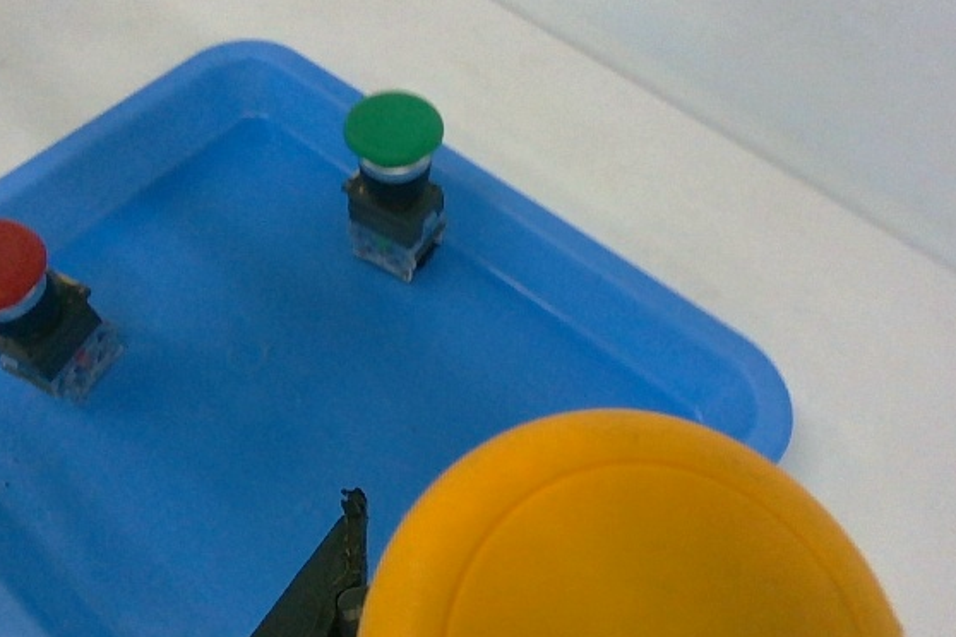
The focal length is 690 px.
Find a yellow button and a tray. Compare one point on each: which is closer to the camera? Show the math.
Yellow button: at (615, 600), depth: about 6.2 cm
Tray: at (120, 533), depth: about 25.4 cm
Depths: 6.2 < 25.4
Closer: yellow button
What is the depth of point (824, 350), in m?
0.302
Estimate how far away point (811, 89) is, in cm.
34.8
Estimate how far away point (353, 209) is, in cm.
28.9
